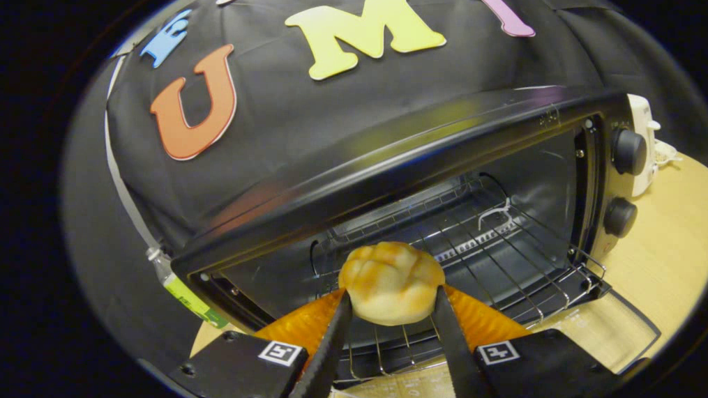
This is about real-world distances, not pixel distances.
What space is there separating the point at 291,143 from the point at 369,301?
424mm

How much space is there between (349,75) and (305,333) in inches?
20.04

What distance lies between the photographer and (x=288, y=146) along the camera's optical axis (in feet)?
1.513

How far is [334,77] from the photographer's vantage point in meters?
0.424

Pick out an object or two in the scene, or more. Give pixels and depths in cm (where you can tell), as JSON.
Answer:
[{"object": "bun", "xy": [392, 281]}, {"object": "wooden table", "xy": [675, 240]}, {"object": "oven", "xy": [431, 150], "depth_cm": 7.5}, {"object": "wire rack", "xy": [500, 248]}, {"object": "glass door", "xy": [605, 335]}]

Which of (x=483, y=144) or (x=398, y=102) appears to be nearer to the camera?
(x=483, y=144)

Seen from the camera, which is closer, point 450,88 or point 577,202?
point 577,202

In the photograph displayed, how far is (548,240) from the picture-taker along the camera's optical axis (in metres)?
0.143

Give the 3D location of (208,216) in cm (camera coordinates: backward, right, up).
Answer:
(-50.0, -39.4, -4.9)

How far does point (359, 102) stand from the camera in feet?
1.437

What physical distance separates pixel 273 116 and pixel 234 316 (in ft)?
1.476

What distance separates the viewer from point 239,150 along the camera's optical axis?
0.461 metres

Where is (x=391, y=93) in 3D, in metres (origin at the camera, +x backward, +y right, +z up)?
(-0.430, 0.071, 0.264)

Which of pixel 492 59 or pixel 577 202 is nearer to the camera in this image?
pixel 577 202

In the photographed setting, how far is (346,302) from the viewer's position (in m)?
0.123

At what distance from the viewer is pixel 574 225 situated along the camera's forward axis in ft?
0.343

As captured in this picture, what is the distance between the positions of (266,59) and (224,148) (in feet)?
0.866

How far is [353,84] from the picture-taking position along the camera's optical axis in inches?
16.87
